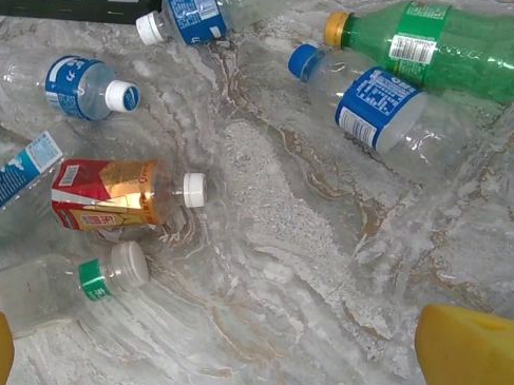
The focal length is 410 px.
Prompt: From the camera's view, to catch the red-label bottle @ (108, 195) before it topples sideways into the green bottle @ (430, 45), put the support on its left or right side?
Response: Right

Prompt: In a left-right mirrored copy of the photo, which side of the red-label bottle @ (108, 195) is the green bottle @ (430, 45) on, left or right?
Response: Left

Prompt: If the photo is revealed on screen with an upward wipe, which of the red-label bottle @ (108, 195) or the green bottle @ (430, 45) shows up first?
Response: The red-label bottle

